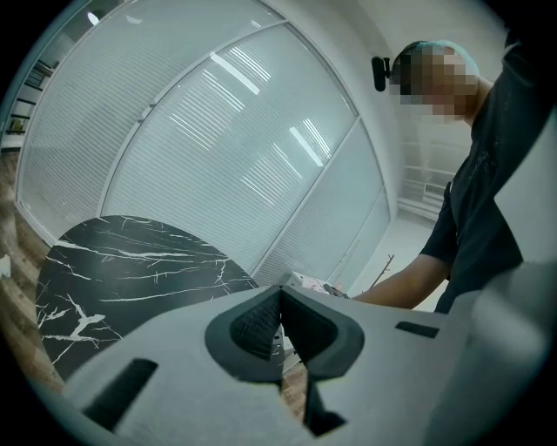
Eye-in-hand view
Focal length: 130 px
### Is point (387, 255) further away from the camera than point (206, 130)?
yep

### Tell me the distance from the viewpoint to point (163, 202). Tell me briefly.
Maybe 55.5 cm.

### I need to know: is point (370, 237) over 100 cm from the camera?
yep

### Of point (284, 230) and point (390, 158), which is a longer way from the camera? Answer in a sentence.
That's point (390, 158).

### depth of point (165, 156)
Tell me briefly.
Estimated at 49.4 cm.

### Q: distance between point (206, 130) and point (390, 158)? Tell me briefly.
Roughly 219.7 cm in a straight line.

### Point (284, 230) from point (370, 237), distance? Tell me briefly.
About 161.9 cm apart.

